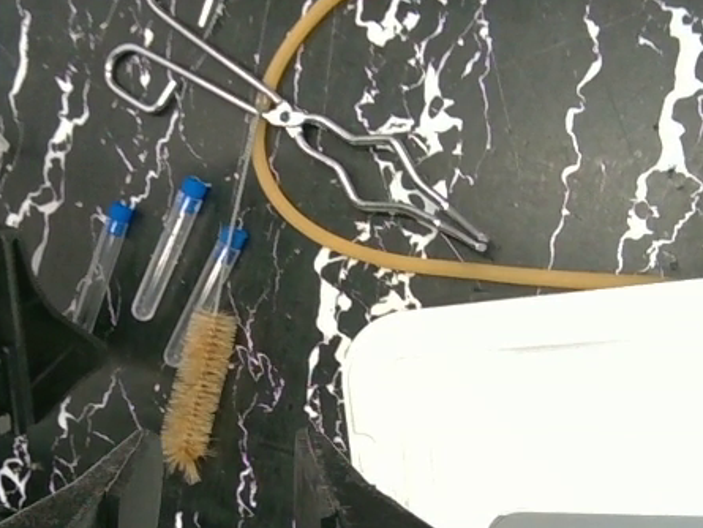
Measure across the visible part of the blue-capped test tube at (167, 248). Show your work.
True size ≈ 8.4 cm
Edges: (139, 318), (197, 179)
Apparent size = √((197 − 139)² + (318 − 179)²) = 151 px
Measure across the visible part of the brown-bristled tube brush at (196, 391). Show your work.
True size ≈ 9.0 cm
Edges: (178, 470), (215, 312)
Apparent size = √((215 − 178)² + (470 − 312)²) = 162 px
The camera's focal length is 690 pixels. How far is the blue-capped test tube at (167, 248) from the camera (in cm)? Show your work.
Depth = focal length × true size ÷ apparent size = 690 × 8.4 ÷ 151 = 38.4 cm
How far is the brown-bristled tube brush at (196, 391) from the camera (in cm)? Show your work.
Depth = focal length × true size ÷ apparent size = 690 × 9.0 ÷ 162 = 38.3 cm
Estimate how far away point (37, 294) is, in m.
0.326
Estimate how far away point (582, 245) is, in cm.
29.3
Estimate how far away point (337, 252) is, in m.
0.341
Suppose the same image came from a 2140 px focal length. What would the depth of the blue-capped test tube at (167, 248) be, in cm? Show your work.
Depth = focal length × true size ÷ apparent size = 2140 × 8.4 ÷ 151 = 119.0 cm
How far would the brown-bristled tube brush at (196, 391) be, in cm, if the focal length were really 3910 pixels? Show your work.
Depth = focal length × true size ÷ apparent size = 3910 × 9.0 ÷ 162 = 217.2 cm
